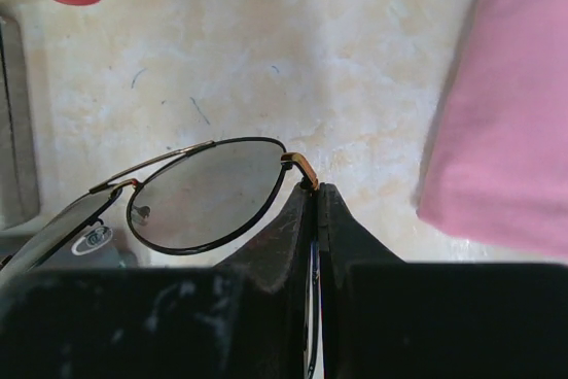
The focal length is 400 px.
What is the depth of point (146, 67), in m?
0.303
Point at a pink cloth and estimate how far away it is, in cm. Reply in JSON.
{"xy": [545, 162], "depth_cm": 26.0}
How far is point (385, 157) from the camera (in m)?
0.293
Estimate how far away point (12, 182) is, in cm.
29.8
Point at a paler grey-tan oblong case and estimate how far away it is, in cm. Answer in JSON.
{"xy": [19, 187], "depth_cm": 30.5}
